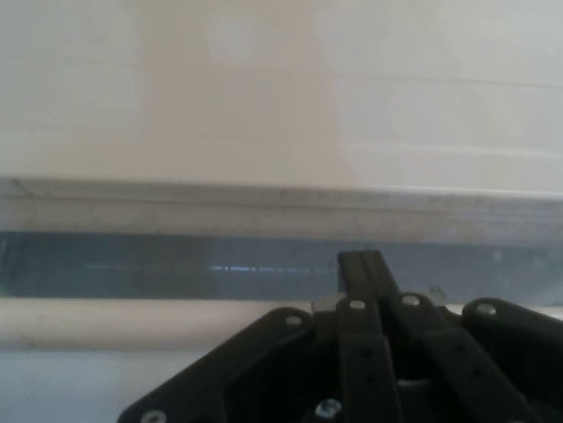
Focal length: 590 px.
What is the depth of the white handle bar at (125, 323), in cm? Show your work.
Actual size ≈ 1.7 cm
Opposite edges: (125, 300), (125, 350)
Apparent size = 350 - 300 = 50 px
Depth = focal length × actual size / apparent size = 590 × 1.7 / 50 = 20.1 cm
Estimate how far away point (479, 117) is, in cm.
24.7
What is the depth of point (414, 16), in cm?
26.6
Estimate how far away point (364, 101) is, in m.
0.24
